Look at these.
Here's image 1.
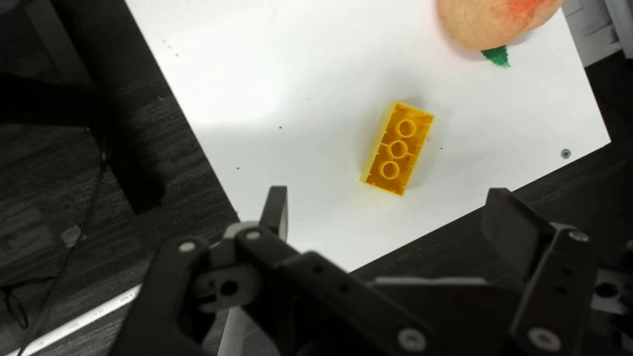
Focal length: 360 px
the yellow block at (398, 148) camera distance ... 27.7 cm.
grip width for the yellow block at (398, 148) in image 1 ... 3.5 cm.
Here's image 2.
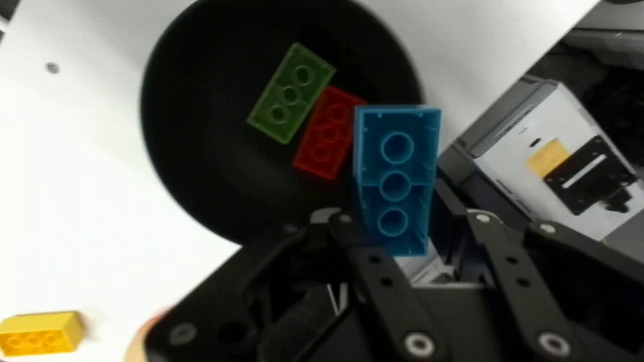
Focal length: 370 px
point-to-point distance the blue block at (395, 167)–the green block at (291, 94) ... 12.6 cm.
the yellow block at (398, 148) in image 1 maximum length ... 6.5 cm.
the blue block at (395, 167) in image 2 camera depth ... 15.6 cm.
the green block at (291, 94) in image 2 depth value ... 25.6 cm.
